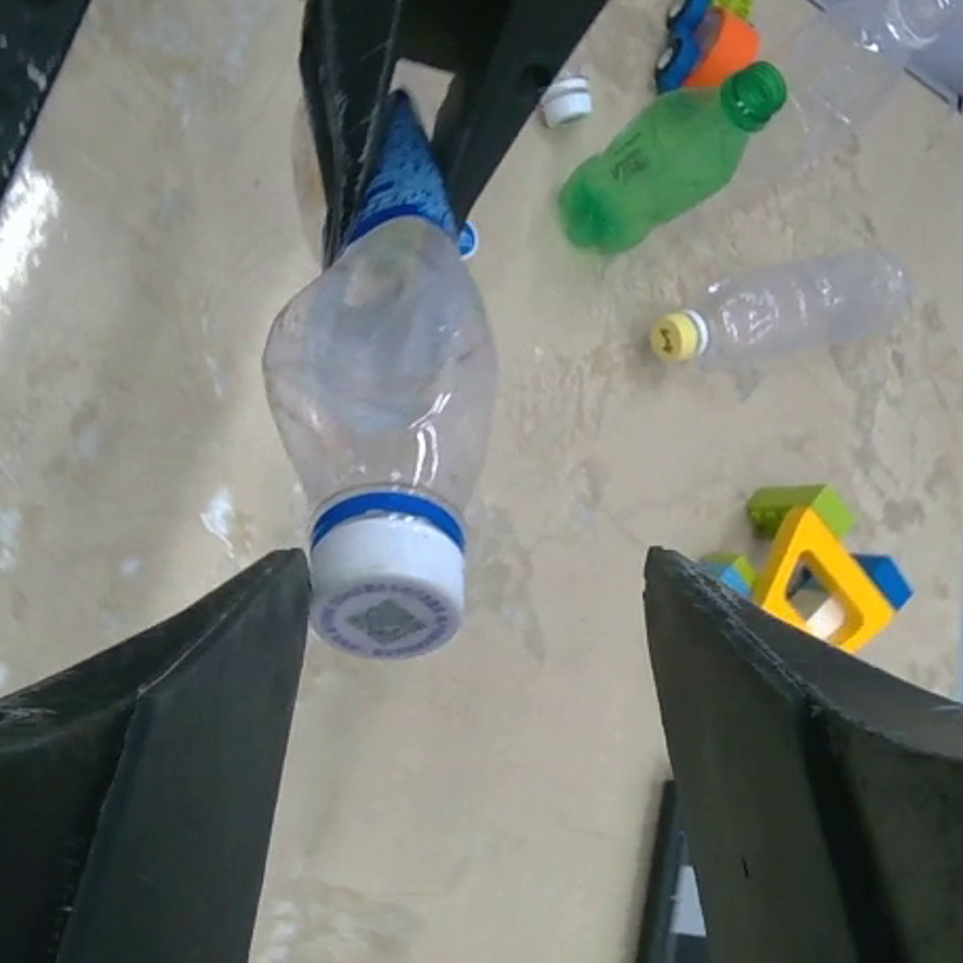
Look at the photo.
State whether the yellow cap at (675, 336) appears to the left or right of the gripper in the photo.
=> right
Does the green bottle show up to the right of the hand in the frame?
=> Yep
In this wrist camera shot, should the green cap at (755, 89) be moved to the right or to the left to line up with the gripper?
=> left
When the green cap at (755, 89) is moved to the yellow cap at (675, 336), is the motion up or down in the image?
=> down
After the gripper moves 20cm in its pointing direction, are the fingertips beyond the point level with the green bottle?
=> Nope
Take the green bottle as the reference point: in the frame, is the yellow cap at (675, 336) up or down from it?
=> down
